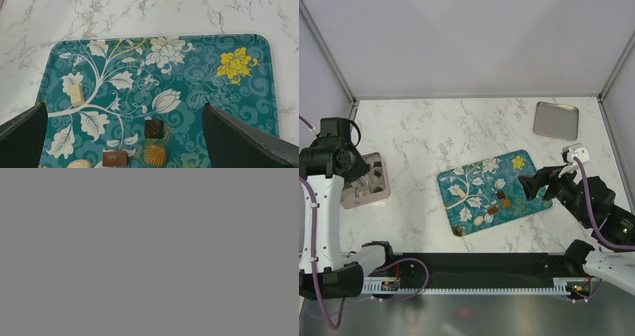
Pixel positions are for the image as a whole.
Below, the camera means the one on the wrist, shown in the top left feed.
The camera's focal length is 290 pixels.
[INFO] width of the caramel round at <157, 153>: 29 millimeters.
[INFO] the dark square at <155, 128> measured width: 26 millimeters.
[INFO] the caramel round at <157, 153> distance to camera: 389 millimeters.
